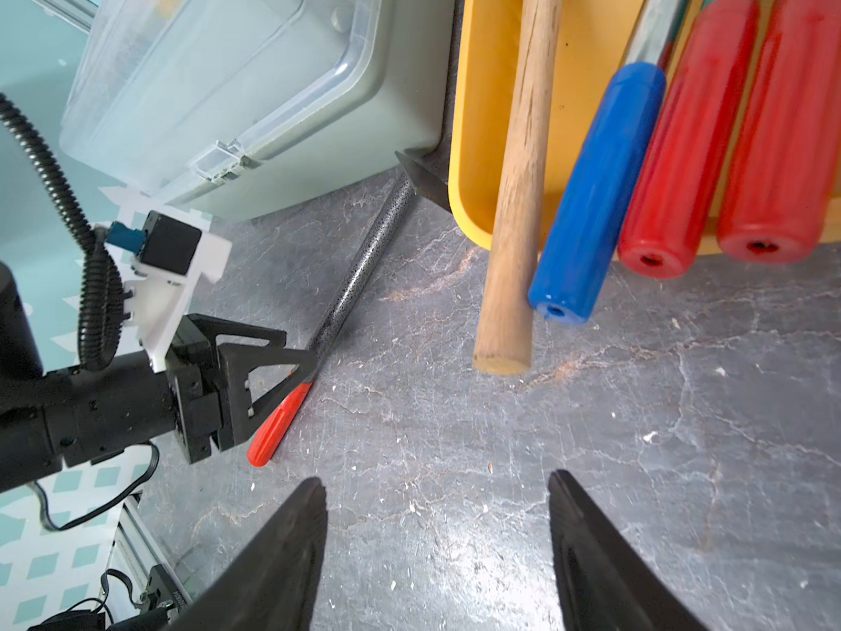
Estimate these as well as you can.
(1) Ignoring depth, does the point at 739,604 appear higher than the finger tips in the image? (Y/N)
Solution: N.
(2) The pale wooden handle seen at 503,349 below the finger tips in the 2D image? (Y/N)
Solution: N.
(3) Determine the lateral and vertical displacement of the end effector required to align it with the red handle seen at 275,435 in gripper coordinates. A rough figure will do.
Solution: Go 17 centimetres to the left and 20 centimetres down.
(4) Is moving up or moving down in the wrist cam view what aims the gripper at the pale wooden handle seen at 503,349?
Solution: Looks like up.
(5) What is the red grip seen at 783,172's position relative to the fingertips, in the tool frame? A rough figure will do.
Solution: 11 centimetres to the right, 7 centimetres up and 5 centimetres forward.
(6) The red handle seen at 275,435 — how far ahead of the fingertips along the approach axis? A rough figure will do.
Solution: About 22 centimetres.
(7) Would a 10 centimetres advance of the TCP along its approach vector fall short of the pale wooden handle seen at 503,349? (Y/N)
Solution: N
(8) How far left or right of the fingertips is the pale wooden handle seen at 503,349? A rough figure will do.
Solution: 3 centimetres to the right or so.
